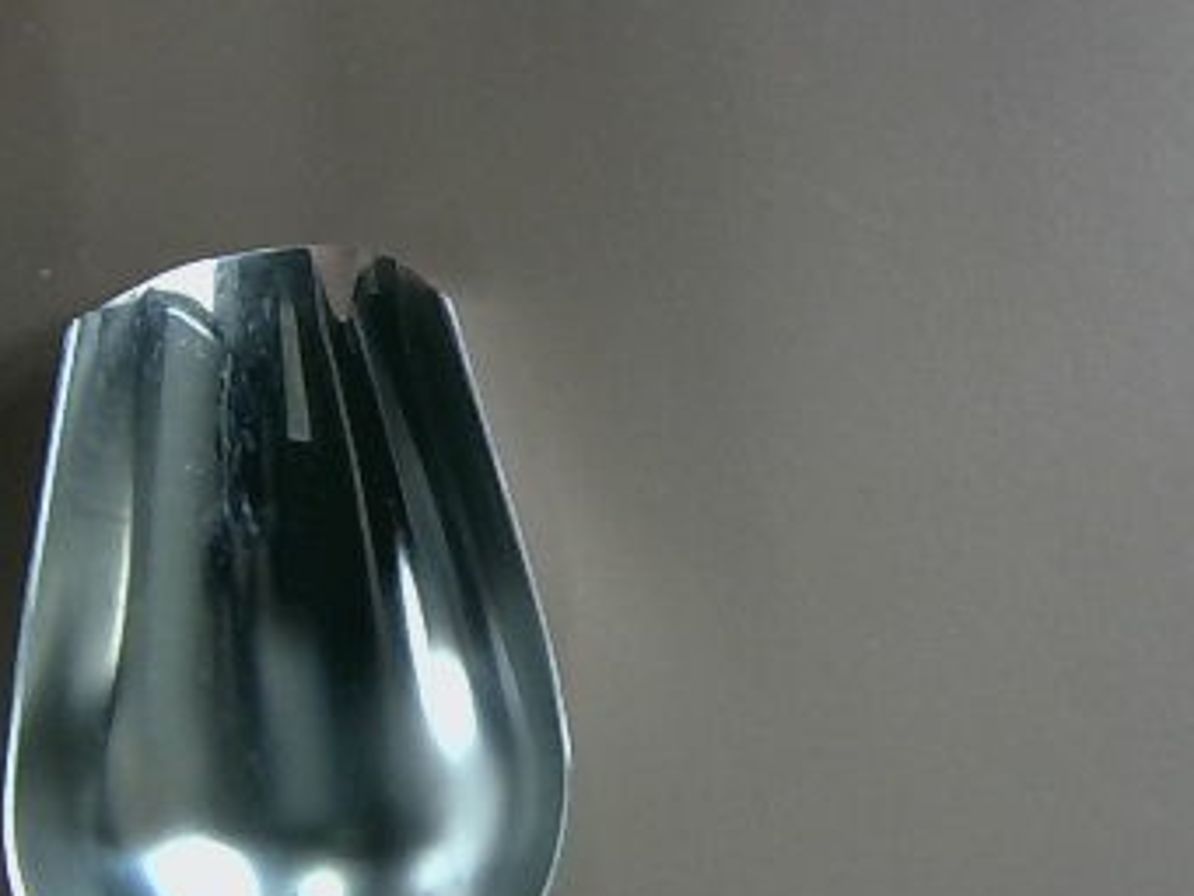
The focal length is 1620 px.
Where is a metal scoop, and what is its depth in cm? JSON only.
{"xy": [288, 768], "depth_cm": 29.6}
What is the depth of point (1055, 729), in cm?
32.9
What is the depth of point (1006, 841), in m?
0.329
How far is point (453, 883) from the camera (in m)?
0.298
